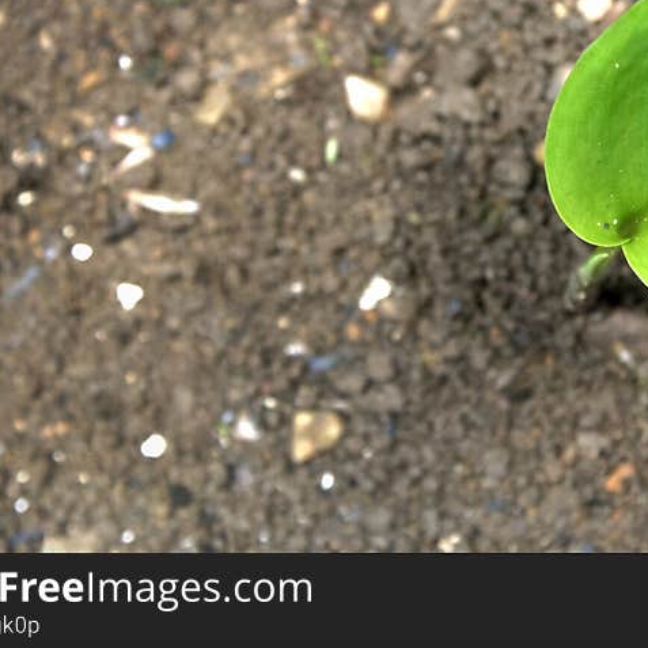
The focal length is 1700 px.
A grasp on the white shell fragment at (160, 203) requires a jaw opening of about 3 mm.
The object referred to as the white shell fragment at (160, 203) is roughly 13 mm long.
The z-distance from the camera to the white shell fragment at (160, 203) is 302 mm.
